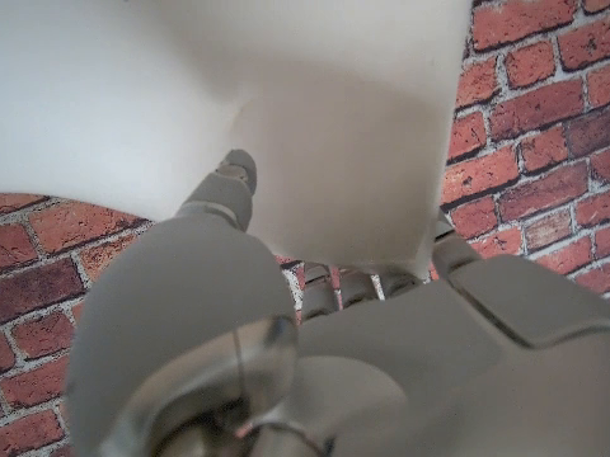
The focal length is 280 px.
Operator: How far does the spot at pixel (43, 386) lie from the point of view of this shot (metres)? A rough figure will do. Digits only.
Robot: 0.47
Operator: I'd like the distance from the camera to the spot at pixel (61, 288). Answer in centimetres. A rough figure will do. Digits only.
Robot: 45
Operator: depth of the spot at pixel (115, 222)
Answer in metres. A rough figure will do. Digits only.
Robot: 0.44
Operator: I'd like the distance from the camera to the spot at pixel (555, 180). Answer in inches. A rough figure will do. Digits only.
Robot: 20
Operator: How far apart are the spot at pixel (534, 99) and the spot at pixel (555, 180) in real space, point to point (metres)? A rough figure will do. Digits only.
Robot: 0.14
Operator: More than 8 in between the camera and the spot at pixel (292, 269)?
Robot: yes
